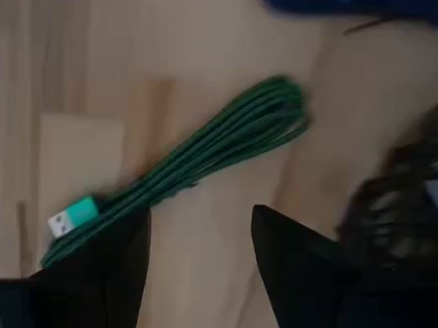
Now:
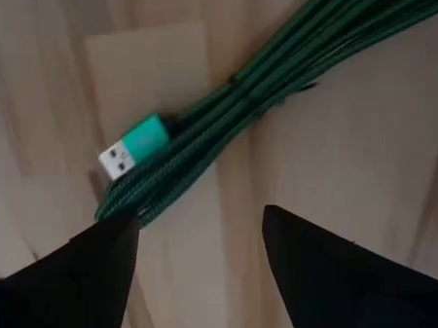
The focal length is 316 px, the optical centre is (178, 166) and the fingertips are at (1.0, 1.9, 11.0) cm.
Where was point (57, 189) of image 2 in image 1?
out of view
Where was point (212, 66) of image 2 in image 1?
[123, 166]
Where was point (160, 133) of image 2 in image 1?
[93, 208]
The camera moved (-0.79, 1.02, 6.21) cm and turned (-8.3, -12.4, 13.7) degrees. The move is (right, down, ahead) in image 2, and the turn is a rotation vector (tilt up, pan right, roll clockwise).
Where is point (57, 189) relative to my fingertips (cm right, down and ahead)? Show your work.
Same point in image 1: out of view, so can't triangulate
Depth by eye: about 13.6 cm
Right of the camera = (x - centre x) * depth / focal length = (57 - 178) * 13.6 / 316 = -5.2 cm
Down from the camera = (y - centre y) * depth / focal length = (189 - 166) * 13.6 / 316 = 1.0 cm
Offset = (right, down, depth) - fingertips = (-5.2, 1.0, 13.6) - (1.0, 1.9, 11.0) = (-6.2, -0.9, 2.6) cm
Is that point where the fingertips would close? no
